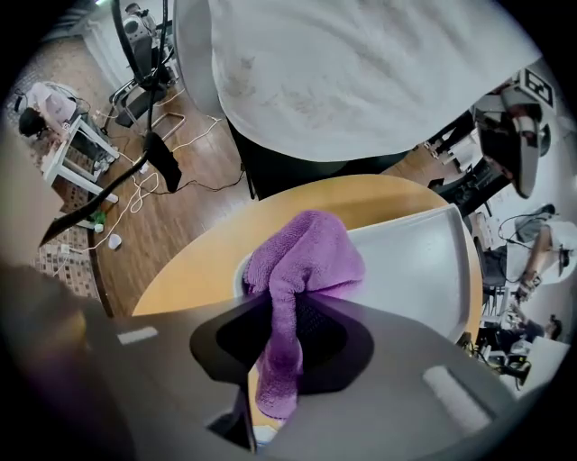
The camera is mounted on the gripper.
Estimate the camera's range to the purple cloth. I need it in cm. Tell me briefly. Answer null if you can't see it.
Estimated at 10.3cm.
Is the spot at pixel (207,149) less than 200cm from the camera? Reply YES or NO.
YES
